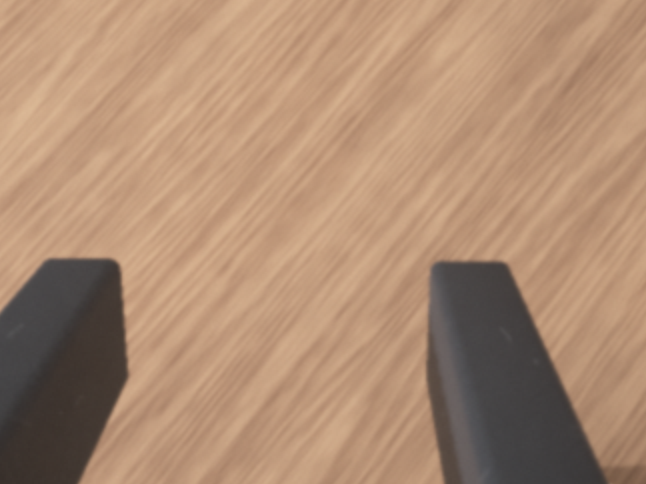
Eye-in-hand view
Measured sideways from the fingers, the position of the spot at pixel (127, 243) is 8 cm left.
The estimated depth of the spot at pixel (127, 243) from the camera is 34 cm.
